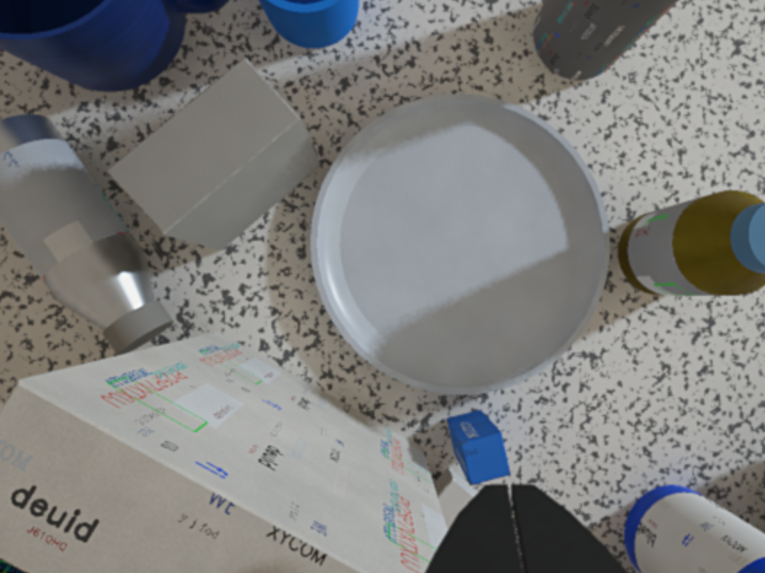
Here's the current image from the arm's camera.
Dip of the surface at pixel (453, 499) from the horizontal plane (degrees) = 0°
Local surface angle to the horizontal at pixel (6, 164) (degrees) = 3°
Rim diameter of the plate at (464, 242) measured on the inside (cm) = 15.9 cm
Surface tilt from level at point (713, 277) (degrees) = 63°
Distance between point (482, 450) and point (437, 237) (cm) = 12.0 cm
